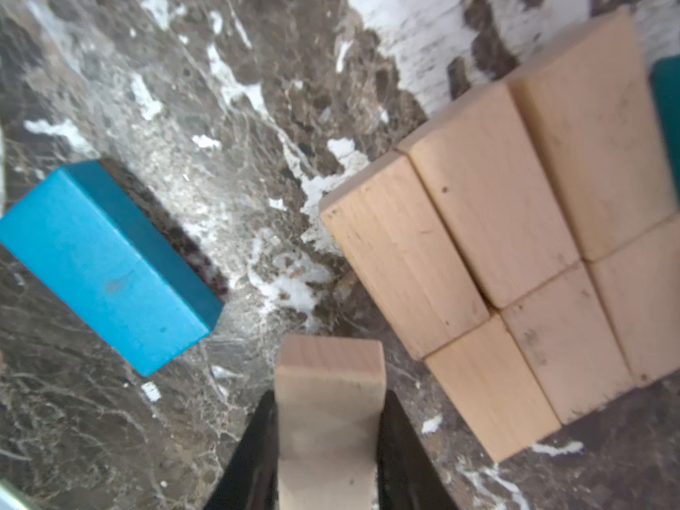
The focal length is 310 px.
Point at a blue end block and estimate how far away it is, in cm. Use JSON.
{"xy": [75, 230], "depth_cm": 8.8}
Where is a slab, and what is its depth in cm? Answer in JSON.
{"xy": [645, 279], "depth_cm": 10.4}
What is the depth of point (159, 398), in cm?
12.5
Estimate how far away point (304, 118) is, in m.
0.096
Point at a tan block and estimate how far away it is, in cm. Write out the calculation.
Position in the image: (471, 152)
Edges: (445, 223), (541, 166)
Span in the image = √((541 − 445)² + (223 − 166)²) = 112 px
Physical span ≈ 3.1 cm
Depth = focal length × physical span ÷ span in the image = 310 × 3.1 ÷ 112 = 8.6 cm
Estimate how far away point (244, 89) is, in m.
0.092
